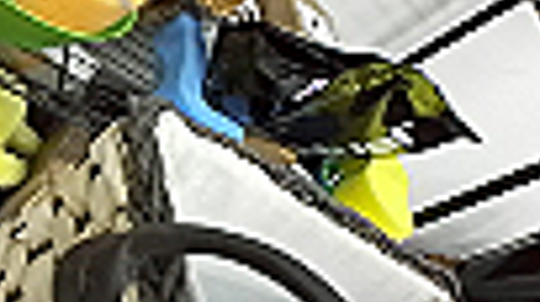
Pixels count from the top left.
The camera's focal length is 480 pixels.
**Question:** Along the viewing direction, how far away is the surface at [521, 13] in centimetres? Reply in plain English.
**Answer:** Close to 97.2 cm.

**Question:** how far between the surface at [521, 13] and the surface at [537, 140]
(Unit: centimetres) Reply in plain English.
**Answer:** roughly 47.7 cm

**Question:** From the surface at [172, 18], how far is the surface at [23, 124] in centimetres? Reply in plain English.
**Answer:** roughly 35.9 cm

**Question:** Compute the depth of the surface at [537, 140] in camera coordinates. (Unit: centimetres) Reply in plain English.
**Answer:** Looks like 130.6 cm.

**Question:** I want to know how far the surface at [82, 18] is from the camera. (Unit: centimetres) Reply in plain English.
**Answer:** About 44.6 cm from the camera.

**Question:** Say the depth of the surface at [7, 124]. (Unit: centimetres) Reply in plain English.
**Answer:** Roughly 72.8 cm from the viewpoint.

